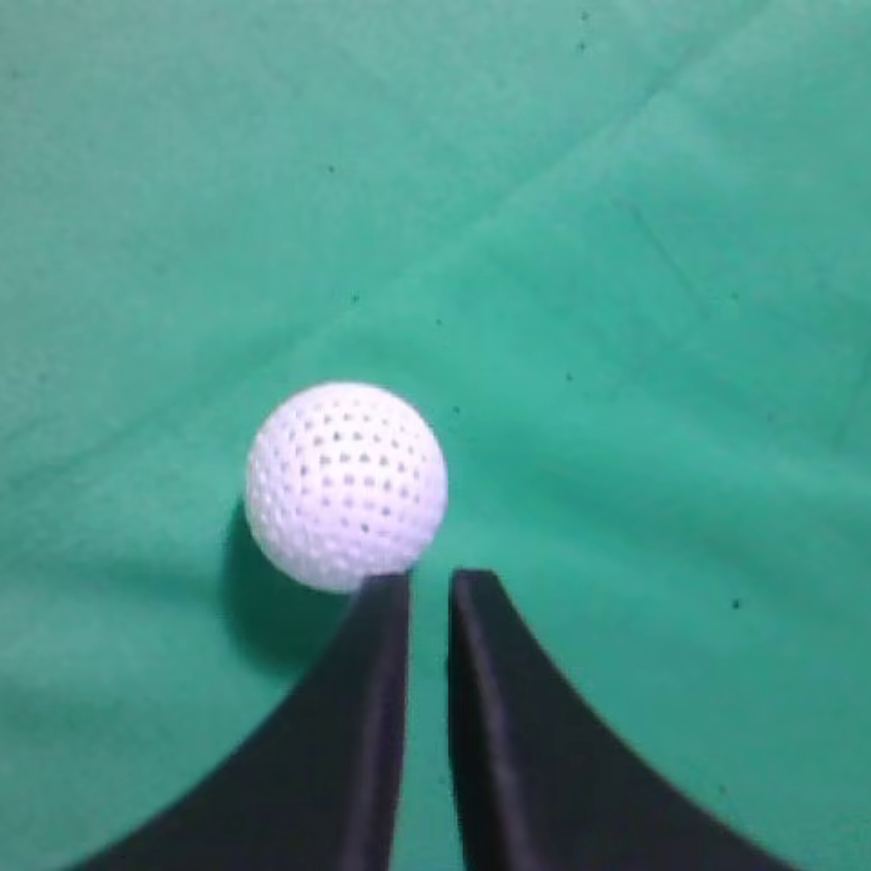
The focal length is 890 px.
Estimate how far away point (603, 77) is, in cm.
20.4
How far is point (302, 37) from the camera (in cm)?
20.1
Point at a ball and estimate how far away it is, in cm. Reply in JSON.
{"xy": [343, 467], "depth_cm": 15.8}
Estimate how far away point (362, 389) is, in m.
0.171
